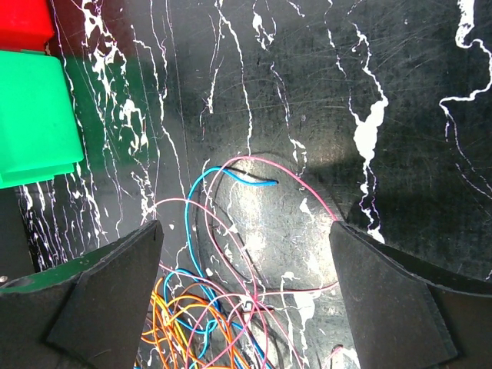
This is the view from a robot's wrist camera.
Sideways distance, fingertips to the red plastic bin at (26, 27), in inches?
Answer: left by 7.8 inches
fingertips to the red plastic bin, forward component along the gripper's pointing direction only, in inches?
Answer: roughly 8.0 inches
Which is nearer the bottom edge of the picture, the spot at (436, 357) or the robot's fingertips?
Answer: the spot at (436, 357)
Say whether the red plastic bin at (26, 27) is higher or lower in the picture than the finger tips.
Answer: higher
